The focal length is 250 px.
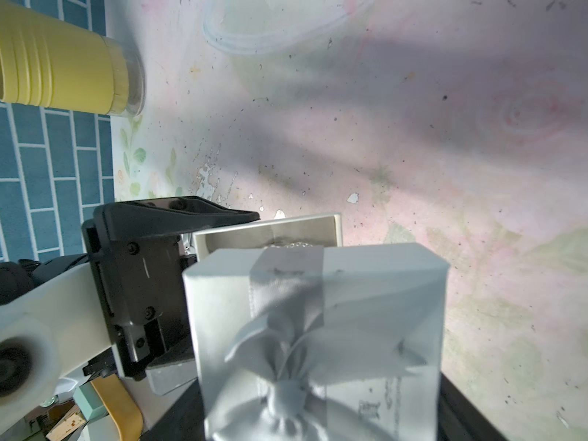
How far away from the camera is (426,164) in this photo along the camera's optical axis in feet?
0.66

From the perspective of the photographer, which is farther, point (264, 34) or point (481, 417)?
point (264, 34)

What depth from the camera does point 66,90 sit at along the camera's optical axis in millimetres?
383

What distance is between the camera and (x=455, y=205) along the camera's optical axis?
0.19m

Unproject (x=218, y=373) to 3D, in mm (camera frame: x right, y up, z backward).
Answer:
(-20, -39, -68)

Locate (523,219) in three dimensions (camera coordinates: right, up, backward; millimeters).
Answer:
(166, 1, -166)

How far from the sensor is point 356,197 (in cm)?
24.2

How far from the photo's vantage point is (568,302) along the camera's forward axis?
156mm

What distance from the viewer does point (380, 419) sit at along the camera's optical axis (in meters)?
0.06

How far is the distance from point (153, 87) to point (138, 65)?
0.04m

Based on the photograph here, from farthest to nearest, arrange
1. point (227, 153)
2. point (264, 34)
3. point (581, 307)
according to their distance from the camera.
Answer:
point (227, 153), point (264, 34), point (581, 307)

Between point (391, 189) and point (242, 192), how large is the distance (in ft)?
0.65

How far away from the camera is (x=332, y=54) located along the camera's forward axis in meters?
0.24

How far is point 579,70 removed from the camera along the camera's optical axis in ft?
0.46

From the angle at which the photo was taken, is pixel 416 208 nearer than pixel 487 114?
No

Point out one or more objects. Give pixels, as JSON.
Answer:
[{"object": "grey ribbon bow", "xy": [293, 344]}, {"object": "lid", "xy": [377, 290]}]

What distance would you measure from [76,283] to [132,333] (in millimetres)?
45

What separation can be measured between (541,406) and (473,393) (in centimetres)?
4.5
